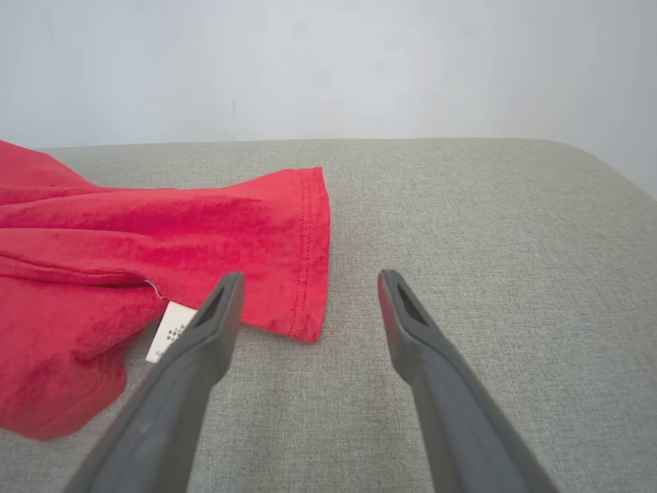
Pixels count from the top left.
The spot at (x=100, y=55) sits 540 millimeters from the camera.
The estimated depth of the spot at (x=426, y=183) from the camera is 324 millimeters.
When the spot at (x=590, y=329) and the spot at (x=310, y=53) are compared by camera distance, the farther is the spot at (x=310, y=53).
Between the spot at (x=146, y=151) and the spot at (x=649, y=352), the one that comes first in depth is the spot at (x=649, y=352).
